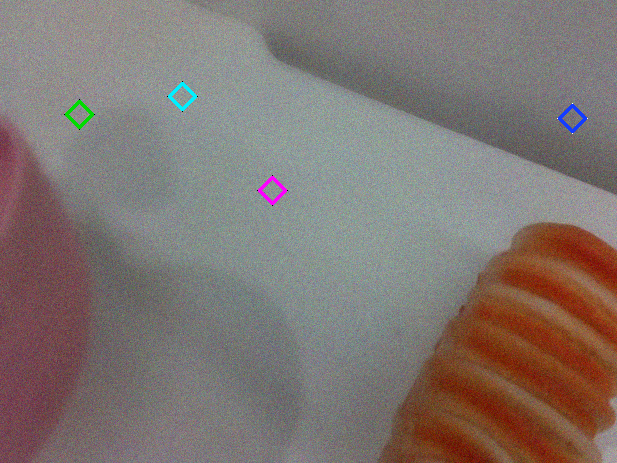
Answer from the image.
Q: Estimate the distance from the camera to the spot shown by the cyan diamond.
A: 39.9 centimetres
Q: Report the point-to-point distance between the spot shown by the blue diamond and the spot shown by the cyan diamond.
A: 24.3 centimetres
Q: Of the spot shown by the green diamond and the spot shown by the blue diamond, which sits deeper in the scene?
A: the spot shown by the green diamond
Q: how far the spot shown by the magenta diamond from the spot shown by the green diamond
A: 15.7 centimetres
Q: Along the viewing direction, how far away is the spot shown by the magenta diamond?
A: 33.0 centimetres
